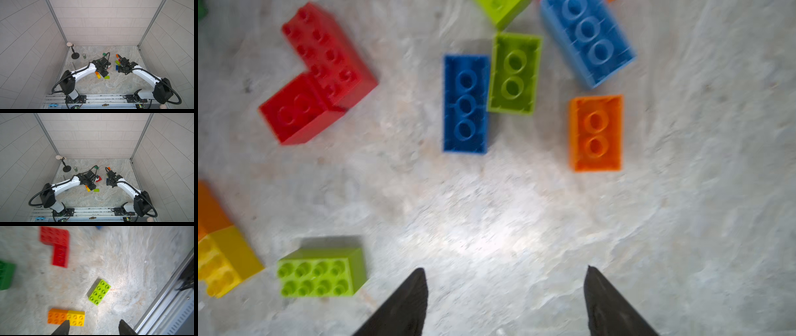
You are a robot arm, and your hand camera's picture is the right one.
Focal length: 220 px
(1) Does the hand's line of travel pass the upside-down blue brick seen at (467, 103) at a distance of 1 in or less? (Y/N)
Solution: N
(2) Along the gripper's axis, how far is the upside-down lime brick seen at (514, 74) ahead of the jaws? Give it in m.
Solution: 0.097
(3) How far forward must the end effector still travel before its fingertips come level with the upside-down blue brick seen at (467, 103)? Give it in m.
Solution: 0.095
